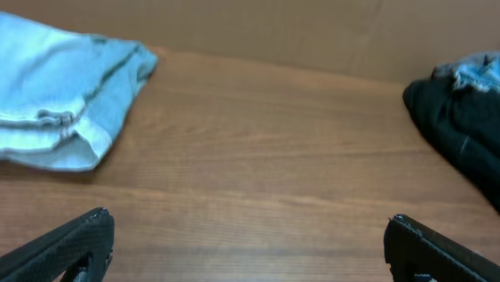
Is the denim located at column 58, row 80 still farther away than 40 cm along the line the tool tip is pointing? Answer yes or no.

No

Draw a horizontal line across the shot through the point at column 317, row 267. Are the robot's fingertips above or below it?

Above

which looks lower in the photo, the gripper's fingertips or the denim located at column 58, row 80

The gripper's fingertips

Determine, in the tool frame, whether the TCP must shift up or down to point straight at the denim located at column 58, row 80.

Down

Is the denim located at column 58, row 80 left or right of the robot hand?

Left

